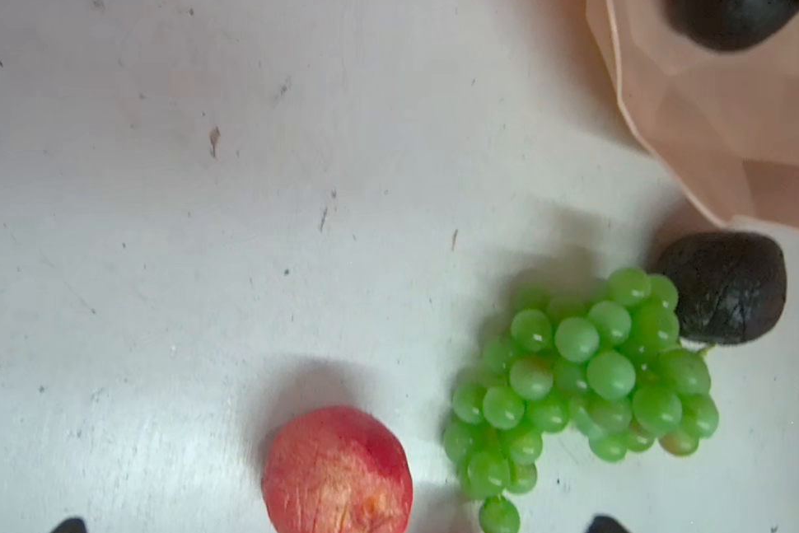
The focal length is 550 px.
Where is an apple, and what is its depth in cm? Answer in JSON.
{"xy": [334, 483], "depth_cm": 20.5}
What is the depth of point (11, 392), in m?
0.206
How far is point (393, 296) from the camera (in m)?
0.260
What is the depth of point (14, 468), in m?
0.208
